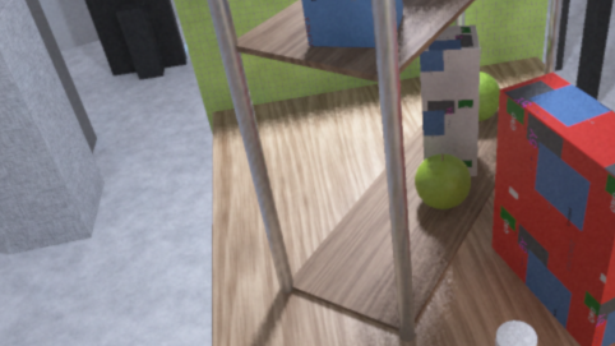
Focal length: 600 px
Which is closer: pixel (320, 100), the box at (452, 95)?
=> The box at (452, 95).
Checking: how far is pixel (551, 262) from my camera right now?
=> 58.2 cm.
Which object lies further away from the lens, pixel (363, 239) or pixel (314, 155)?
=> Pixel (314, 155).
What is the Euclidean distance between pixel (320, 100) and pixel (551, 262)?
=> 55.1 cm.
Do you think pixel (433, 175) or pixel (569, 319) is closer to the camera?
=> Pixel (569, 319).
How far back from the lens is pixel (373, 310)?
=> 65.7 cm.
What is the Euclidean distance between pixel (433, 175) and the box at (452, 95)?
=> 10.5 cm.
Kindly provide the distance between pixel (314, 155) and pixel (363, 239).
=> 20.7 cm.
